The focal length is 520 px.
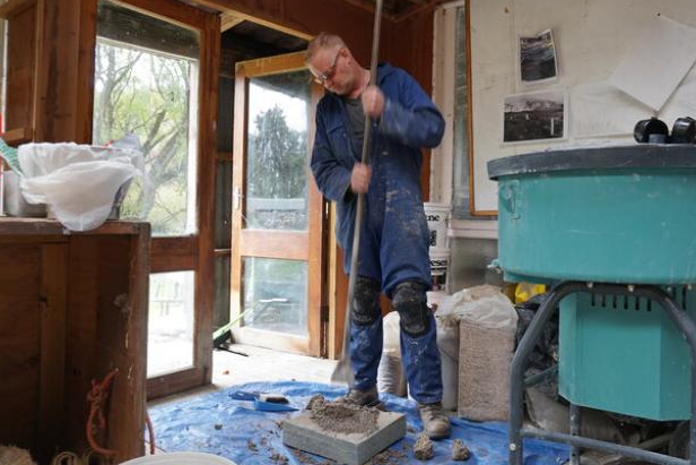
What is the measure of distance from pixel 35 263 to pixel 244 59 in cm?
266

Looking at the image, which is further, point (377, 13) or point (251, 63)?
point (251, 63)

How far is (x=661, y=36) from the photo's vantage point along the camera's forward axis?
229 cm

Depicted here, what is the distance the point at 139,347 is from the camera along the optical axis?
1.22m

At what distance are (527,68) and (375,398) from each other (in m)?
1.83

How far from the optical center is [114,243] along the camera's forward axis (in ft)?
4.43

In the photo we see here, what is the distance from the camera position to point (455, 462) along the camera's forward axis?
5.57 feet

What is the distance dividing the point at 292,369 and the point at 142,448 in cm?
172

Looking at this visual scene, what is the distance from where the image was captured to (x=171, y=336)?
8.51 feet

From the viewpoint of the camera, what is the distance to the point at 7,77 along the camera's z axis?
2.22 m

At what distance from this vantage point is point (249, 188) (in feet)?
11.5

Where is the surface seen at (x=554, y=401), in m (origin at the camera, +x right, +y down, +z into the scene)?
(0.76, 0.61, 1.90)

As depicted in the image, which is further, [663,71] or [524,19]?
[524,19]

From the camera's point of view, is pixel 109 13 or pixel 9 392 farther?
pixel 109 13

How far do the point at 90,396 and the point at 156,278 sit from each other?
4.09 ft

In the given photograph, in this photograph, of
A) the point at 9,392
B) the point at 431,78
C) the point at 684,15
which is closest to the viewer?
the point at 9,392

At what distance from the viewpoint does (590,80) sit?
8.19 feet

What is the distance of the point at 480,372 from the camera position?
2.06 meters

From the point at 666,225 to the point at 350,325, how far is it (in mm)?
1330

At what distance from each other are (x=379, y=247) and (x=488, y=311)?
0.51 m

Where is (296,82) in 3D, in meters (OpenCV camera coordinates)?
(-0.32, -0.95, 3.25)

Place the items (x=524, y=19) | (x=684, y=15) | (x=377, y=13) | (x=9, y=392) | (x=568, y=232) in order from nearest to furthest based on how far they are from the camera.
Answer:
1. (x=568, y=232)
2. (x=9, y=392)
3. (x=377, y=13)
4. (x=684, y=15)
5. (x=524, y=19)

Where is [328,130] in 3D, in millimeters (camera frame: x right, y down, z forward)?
(-80, -418, 2127)
